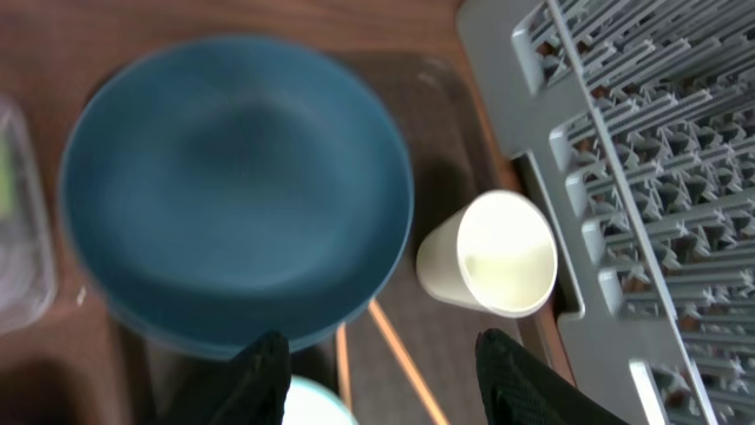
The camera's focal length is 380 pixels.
Of left or right, which half of the picture lacks the part of the light-blue bowl at column 237, row 189?
Right
If someone said the camera shows the white cup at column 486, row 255 on the gripper's right, would you disagree or agree?
Agree
